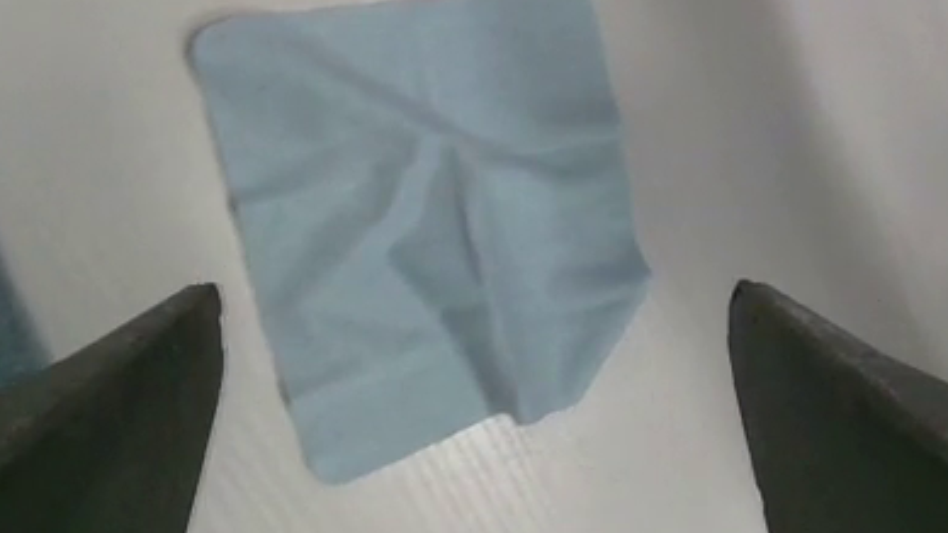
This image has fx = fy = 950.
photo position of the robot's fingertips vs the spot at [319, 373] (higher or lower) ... higher
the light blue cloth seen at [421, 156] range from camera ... 28.4 cm
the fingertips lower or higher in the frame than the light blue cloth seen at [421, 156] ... lower
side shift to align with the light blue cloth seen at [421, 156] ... left by 1.6 cm
